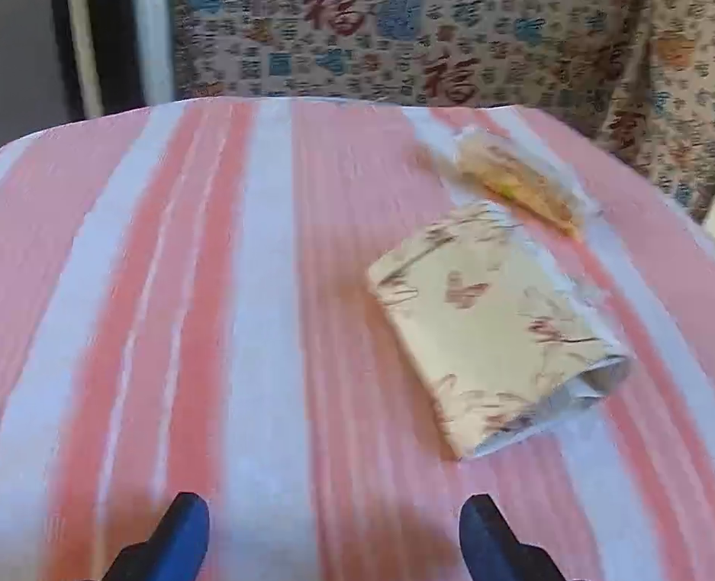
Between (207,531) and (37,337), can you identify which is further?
(37,337)

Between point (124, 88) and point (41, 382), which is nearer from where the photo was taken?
point (41, 382)

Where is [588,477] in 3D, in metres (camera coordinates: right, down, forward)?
(0.078, 0.059, 0.133)

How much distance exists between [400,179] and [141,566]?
0.228 meters

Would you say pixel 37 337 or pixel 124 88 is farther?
pixel 124 88

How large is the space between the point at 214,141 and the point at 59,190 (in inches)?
3.95

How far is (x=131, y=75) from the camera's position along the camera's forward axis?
727 millimetres

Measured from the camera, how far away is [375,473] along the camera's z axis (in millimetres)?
128

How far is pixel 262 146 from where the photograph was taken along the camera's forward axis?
0.274 metres

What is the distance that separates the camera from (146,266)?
0.185m

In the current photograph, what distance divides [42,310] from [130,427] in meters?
0.076

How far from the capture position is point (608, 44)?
32.41 inches

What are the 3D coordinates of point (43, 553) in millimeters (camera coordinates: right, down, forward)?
(-88, 69, 93)

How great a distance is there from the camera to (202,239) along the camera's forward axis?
20.1 cm

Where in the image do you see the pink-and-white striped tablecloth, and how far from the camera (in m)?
(186, 342), 0.157 m

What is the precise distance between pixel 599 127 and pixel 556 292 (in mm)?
1053

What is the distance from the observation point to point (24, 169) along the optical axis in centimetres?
25.0

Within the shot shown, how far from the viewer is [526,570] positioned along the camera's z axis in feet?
0.245
